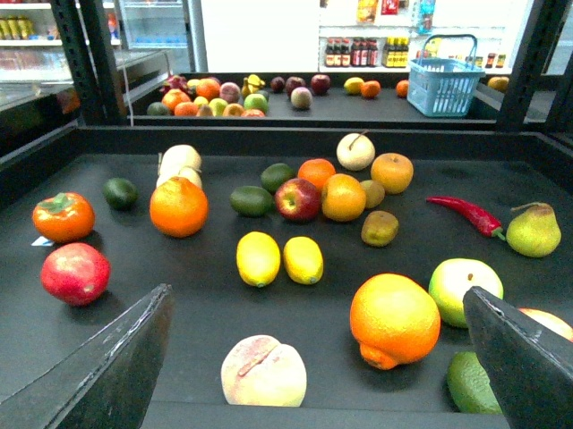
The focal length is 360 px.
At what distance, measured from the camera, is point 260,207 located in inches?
26.51

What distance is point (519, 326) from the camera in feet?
0.262

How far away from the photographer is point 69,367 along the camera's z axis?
0.067m

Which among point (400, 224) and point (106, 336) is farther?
point (400, 224)

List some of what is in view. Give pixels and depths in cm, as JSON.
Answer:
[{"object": "pear", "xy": [534, 231], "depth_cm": 56.6}, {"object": "red chilli", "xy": [467, 215], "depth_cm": 68.2}, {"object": "pomegranate", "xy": [76, 273], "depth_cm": 45.1}, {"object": "dark shelf tier", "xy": [198, 269], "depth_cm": 55.9}, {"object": "knobbed orange", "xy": [394, 318], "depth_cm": 36.7}]

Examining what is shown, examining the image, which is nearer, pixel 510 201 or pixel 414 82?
pixel 510 201

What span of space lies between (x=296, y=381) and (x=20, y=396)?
11.88 inches

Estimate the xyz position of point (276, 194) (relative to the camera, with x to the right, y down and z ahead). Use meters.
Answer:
(-0.019, -0.047, 0.679)

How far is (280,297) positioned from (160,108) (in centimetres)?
88.0

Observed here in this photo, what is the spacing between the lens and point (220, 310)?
1.593ft

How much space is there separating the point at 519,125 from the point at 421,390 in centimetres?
89.0

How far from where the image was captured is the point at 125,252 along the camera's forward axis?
596 millimetres

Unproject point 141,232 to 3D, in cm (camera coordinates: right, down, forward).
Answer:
(-26.2, 2.5, 64.7)

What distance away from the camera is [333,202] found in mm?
654

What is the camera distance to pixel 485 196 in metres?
0.772

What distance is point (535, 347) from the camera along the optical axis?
0.074 meters

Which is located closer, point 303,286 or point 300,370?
point 300,370

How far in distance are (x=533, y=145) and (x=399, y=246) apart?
548mm
